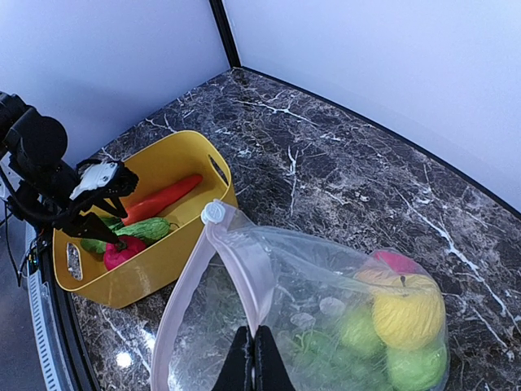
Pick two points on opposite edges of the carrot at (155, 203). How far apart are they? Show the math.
Physical span ~ 17.5 cm
Edge pixels: (124, 222), (202, 176)
Span in pixels = sqrt((202 - 124)**2 + (222 - 176)**2) = 91 px
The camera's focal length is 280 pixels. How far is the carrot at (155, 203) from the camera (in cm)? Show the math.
Distance from the camera = focal length * physical span / span in pixels = 280 * 17.5 / 91 = 53.8 cm
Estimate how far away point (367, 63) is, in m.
0.491
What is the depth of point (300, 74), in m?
0.693
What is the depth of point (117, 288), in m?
0.355
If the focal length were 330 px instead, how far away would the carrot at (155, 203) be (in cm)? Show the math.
Distance from the camera = focal length * physical span / span in pixels = 330 * 17.5 / 91 = 63.5 cm
